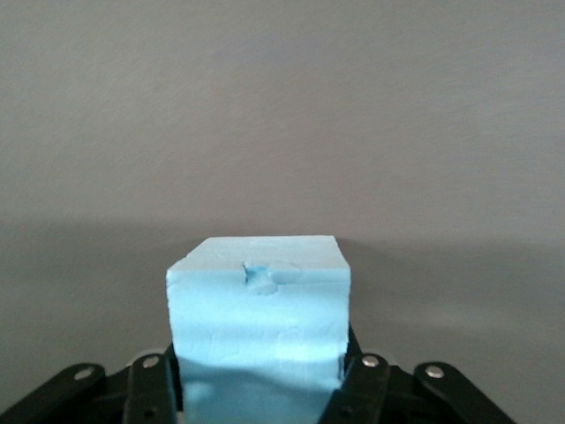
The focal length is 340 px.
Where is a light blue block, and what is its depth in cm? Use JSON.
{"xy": [259, 304], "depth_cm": 10.7}
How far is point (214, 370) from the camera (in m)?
0.111
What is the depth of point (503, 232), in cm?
17.6
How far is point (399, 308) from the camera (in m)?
0.184
